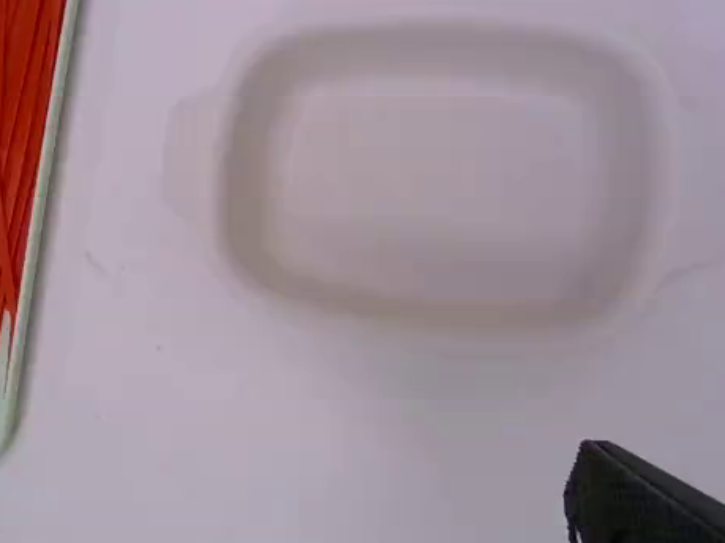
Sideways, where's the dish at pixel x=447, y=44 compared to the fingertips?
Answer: right: 7.8 cm
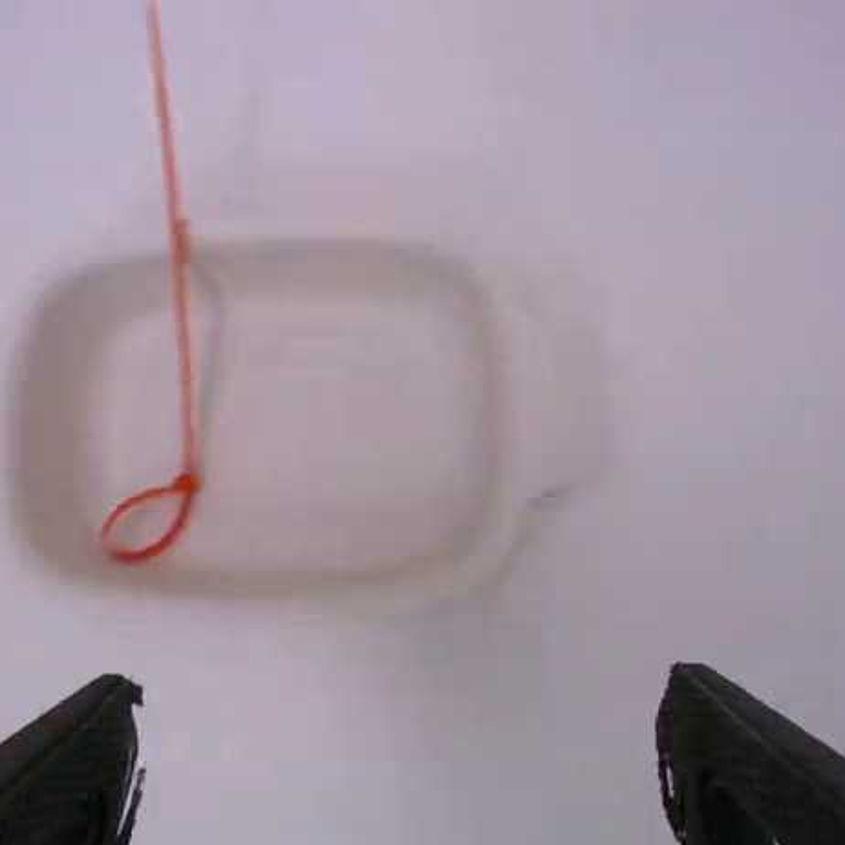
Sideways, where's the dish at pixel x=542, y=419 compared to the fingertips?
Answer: right: 4.9 cm
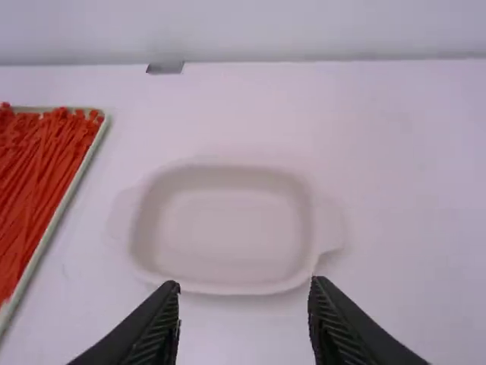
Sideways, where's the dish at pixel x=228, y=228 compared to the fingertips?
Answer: left: 1.9 cm
